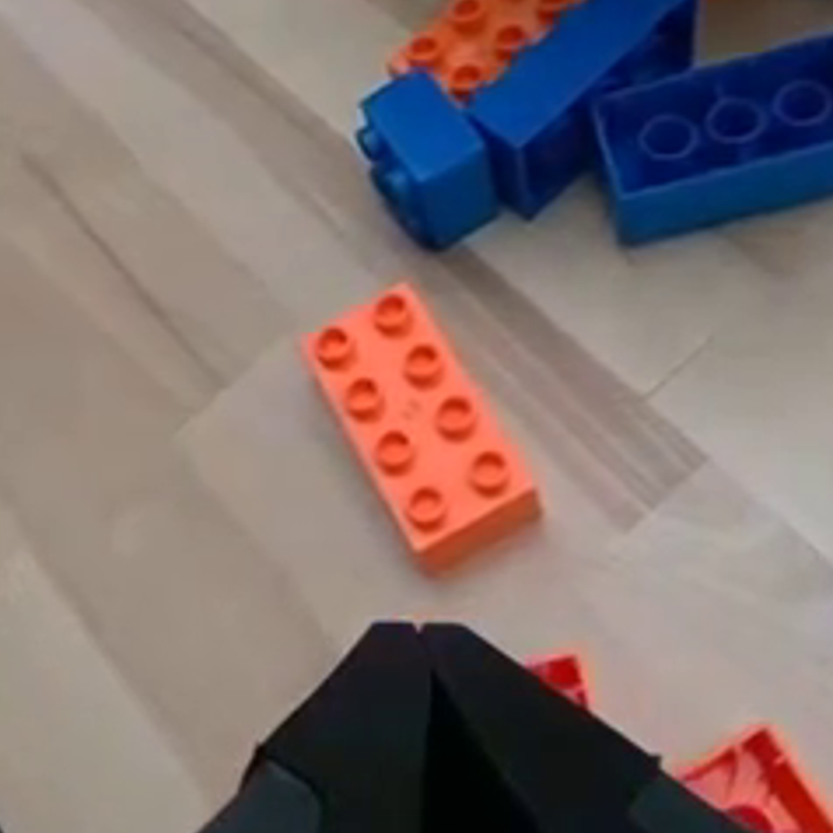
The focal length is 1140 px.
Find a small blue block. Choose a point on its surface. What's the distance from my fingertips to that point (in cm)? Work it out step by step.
Where the fingertips would meet: at (433, 657), depth ≈ 10.9 cm
Small blue block: at (421, 141), depth ≈ 27.9 cm
Ahead = object depth - fingertip depth = 27.9 - 10.9 = 17.0 cm
Right of the fingertips ≈ 1.4 cm
Down from the fingertips ≈ -9.7 cm
Total distance = sqrt(ahead^2 + right^2 + down^2) = sqrt(17.0^2 + 1.4^2 + (-9.7)^2) = 19.6 cm
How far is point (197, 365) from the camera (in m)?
0.308
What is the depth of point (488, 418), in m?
0.261
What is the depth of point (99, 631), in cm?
28.7
